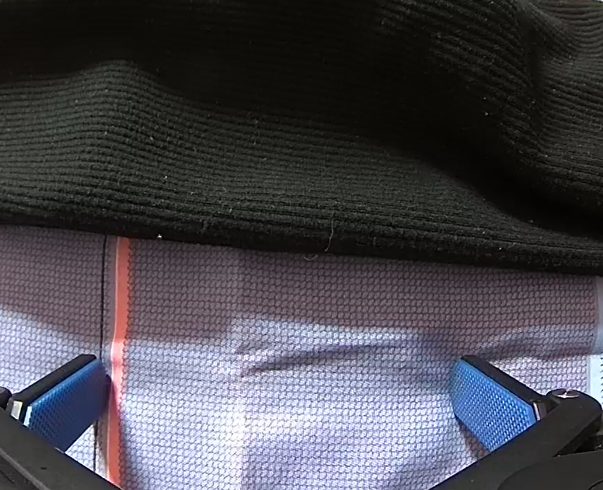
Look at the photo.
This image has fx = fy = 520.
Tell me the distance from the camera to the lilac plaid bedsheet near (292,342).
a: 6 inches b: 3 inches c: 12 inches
a
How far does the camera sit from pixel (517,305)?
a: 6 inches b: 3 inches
a
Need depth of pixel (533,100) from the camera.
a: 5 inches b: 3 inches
a
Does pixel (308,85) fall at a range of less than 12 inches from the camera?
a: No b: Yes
b
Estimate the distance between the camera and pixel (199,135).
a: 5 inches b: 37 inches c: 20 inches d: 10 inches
a
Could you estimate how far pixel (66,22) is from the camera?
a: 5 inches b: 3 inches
a
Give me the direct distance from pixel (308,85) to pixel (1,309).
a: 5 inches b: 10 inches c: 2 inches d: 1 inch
a
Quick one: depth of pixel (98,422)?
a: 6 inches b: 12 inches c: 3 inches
a
